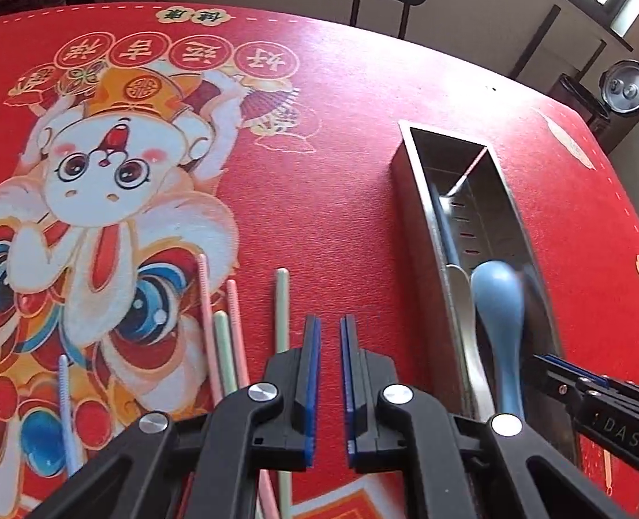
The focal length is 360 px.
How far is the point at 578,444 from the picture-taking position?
16.5 centimetres

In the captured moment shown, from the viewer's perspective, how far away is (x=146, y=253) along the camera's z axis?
0.206 meters

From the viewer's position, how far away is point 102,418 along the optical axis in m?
0.153

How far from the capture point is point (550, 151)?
40.8 cm

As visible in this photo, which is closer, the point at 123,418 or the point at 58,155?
the point at 123,418

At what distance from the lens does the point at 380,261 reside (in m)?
0.247

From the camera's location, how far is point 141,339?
0.182 m

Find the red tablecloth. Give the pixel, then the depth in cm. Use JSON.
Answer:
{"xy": [331, 109], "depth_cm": 31.6}

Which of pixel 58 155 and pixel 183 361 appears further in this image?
pixel 58 155

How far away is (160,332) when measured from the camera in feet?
0.612

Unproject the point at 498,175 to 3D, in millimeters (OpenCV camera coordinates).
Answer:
(154, -70, 271)

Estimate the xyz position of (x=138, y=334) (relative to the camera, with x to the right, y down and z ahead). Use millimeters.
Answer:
(-103, 44, 182)

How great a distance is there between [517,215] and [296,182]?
177 mm

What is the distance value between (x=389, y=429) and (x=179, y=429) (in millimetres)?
50

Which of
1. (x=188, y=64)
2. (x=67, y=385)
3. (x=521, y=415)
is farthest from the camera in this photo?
(x=188, y=64)

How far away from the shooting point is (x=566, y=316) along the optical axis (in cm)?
26.8

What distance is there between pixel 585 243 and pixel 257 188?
0.363 metres

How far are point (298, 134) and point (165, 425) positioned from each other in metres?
0.264
